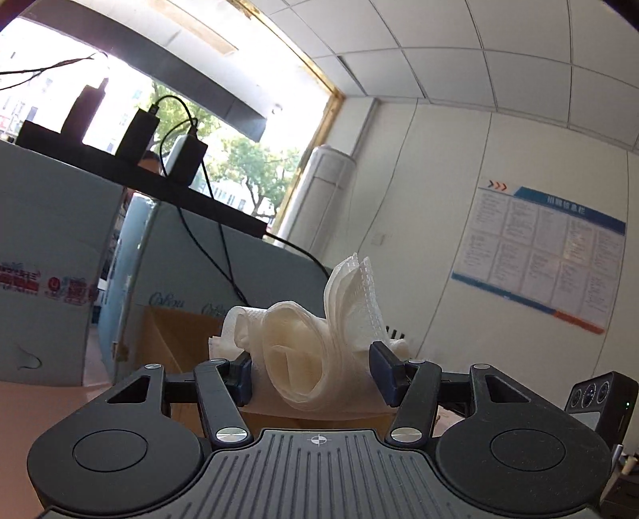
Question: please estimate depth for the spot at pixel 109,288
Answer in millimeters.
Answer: 415 mm

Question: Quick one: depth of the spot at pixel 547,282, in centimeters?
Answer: 147.2 cm

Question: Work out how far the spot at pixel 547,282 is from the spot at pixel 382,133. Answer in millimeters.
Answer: 1782 mm

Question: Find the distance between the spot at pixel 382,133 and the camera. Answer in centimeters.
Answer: 234.5 cm

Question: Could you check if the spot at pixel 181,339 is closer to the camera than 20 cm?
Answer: No

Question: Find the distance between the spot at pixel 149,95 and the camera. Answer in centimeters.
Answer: 250.6 cm

